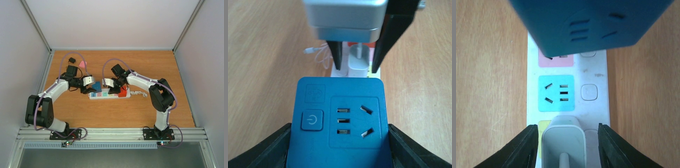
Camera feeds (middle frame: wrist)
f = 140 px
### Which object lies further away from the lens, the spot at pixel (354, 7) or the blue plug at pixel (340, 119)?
The blue plug at pixel (340, 119)

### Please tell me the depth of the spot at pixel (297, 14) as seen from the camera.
Roughly 34.2 centimetres

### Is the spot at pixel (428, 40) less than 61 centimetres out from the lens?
Yes

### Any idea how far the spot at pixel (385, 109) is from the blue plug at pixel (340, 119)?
Roughly 2.9 centimetres

